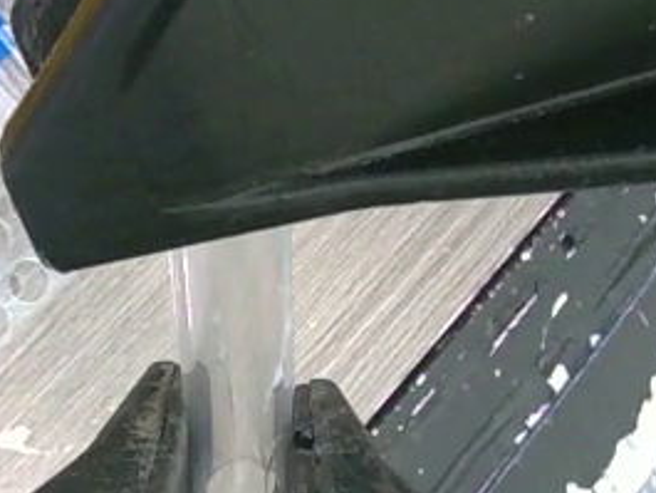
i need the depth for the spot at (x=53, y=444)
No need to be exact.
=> 37 cm
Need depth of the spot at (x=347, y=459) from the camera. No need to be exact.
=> 11 cm
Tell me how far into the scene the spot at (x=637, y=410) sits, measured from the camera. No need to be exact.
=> 52 cm
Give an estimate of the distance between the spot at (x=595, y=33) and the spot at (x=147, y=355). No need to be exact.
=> 33 cm
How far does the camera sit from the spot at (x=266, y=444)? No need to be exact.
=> 12 cm
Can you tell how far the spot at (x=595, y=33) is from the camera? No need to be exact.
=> 9 cm
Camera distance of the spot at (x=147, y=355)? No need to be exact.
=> 40 cm
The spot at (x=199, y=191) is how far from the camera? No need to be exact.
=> 9 cm
